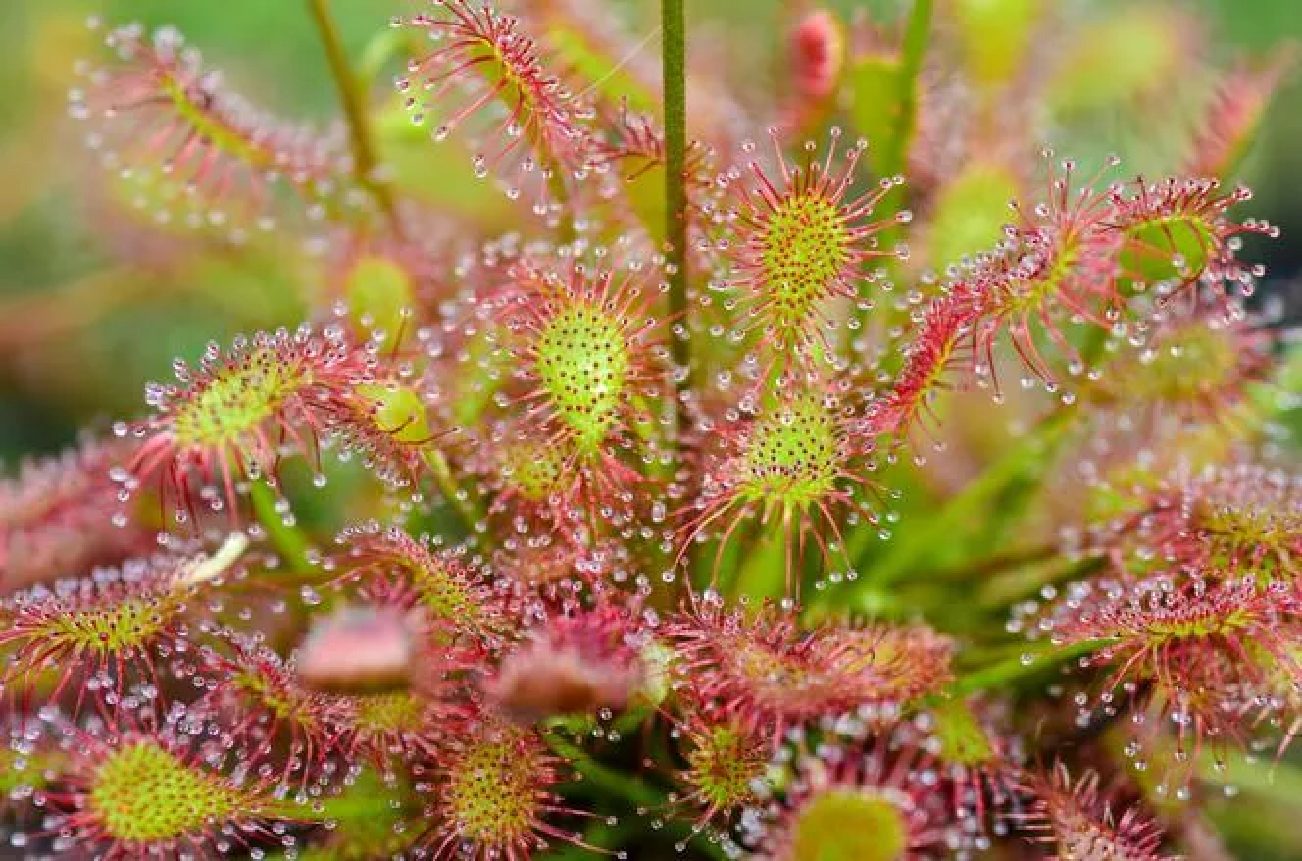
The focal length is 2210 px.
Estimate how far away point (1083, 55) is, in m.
0.176
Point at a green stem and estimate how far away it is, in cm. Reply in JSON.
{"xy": [1022, 667], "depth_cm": 12.7}
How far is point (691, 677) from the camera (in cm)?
12.0
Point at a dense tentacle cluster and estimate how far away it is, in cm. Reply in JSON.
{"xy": [200, 134], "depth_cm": 14.0}
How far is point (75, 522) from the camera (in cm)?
14.1
